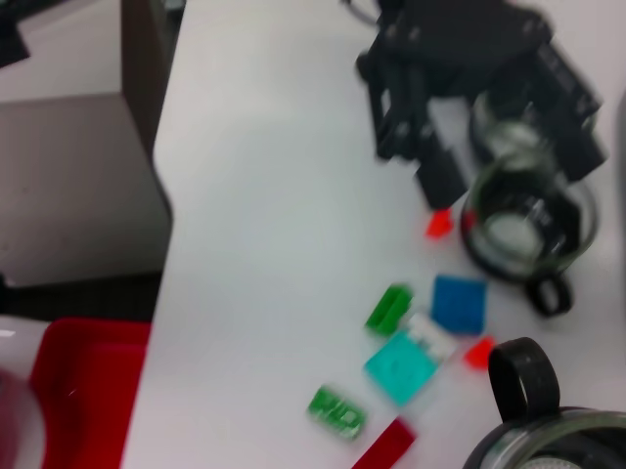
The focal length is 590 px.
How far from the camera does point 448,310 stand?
0.362m

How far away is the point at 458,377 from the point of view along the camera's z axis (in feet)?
1.162

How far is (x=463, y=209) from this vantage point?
1.220ft

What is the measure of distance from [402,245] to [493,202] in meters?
0.067

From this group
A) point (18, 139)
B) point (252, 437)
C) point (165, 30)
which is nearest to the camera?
point (252, 437)

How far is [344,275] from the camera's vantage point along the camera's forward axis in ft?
1.246

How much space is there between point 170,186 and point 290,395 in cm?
16.4

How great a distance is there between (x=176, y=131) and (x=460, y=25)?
0.736 ft

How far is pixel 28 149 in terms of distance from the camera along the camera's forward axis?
2.441 ft

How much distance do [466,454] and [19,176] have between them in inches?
27.22

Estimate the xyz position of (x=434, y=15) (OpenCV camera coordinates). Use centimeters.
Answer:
(5.4, -10.4, 27.8)

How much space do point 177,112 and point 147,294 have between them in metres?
0.755

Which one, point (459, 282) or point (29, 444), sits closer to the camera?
point (459, 282)

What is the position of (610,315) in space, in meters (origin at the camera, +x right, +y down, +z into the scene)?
(0.181, 0.048, 0.372)

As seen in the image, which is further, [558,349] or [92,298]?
[92,298]

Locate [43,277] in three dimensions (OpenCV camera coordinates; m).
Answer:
(-0.491, 0.070, 1.066)

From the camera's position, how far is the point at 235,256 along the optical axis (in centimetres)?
38.4

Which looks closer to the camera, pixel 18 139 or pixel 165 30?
pixel 18 139

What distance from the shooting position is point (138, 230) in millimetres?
972

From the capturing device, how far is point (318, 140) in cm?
42.3

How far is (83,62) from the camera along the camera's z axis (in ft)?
2.294

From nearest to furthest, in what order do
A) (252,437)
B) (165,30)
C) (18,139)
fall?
(252,437) → (18,139) → (165,30)

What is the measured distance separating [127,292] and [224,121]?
2.552 ft
